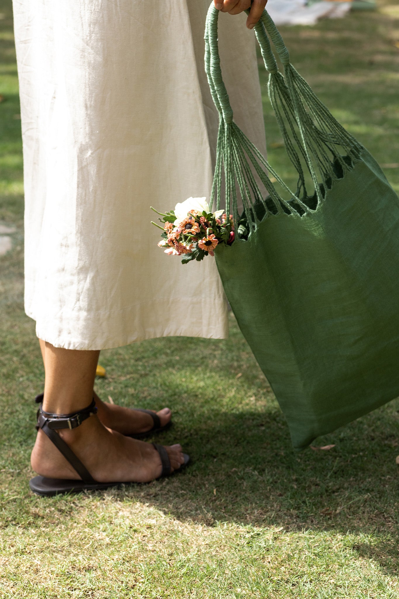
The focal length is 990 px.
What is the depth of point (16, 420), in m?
1.852
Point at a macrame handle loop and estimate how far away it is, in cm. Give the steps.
Location: (216, 66)
Edge pixels: (211, 3), (225, 122)
Apparent size = √((225 - 211)² + (122 - 3)²) = 120 px
True size ≈ 17.0 cm
Distance from the camera = focal length · true size / apparent size = 990 · 17.0 / 120 = 140.2 cm
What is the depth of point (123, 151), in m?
1.491
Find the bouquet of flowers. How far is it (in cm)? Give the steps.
Location: (194, 230)
Edge pixels: (152, 224), (233, 227)
Apparent size = √((233 - 152)² + (227 - 224)²) = 81 px
True size ≈ 11.4 cm
Distance from the camera = focal length · true size / apparent size = 990 · 11.4 / 81 = 139.3 cm
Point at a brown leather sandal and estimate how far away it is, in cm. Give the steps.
Location: (74, 462)
Edge pixels: (36, 428), (177, 471)
Apparent size = √((177 - 36)² + (471 - 428)²) = 147 px
True size ≈ 24.6 cm
Distance from the camera = focal length · true size / apparent size = 990 · 24.6 / 147 = 165.7 cm
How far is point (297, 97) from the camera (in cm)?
150.0
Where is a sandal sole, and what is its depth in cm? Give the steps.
Location: (77, 485)
Edge pixels: (30, 489), (186, 465)
Apparent size = √((186 - 30)² + (489 - 465)²) = 158 px
True size ≈ 26.4 cm
Distance from the camera = focal length · true size / apparent size = 990 · 26.4 / 158 = 165.4 cm
